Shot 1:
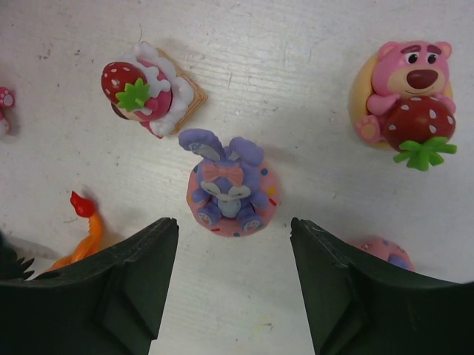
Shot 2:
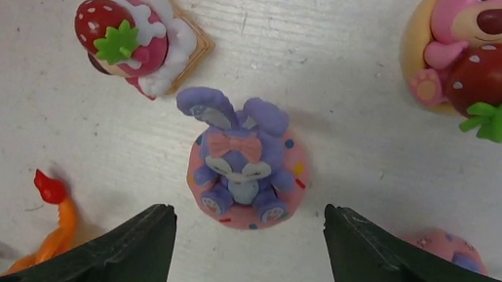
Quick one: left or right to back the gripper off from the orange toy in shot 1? right
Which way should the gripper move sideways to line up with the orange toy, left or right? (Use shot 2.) left
